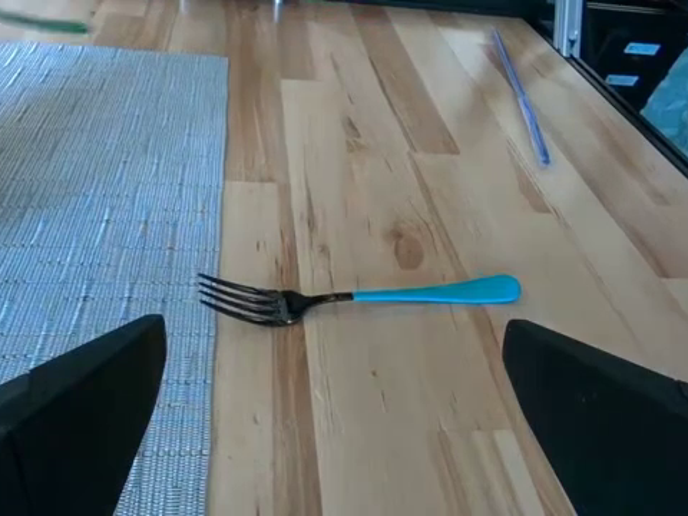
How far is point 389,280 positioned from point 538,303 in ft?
0.279

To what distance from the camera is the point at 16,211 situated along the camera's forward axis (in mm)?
244

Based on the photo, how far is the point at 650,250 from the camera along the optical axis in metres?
0.322

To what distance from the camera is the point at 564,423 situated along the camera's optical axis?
0.299ft

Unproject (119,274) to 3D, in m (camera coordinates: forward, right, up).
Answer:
(0.228, -0.115, -0.008)

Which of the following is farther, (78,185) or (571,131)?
(571,131)

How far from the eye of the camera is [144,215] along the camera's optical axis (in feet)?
0.852

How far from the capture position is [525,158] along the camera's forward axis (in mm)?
377

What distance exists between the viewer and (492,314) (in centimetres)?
25.7

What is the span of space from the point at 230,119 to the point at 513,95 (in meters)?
0.275

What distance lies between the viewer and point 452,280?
0.270 m

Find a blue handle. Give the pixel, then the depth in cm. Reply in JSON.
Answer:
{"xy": [357, 300], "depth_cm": 24.4}

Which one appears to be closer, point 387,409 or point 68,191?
point 387,409

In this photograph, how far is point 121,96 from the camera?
0.341 metres

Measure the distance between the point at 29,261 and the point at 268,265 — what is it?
12.3 cm

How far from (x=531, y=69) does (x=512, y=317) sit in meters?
0.351

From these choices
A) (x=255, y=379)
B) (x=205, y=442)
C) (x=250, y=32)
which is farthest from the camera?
(x=250, y=32)

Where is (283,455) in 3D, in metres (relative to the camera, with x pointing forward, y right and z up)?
(0.184, -0.025, -0.079)
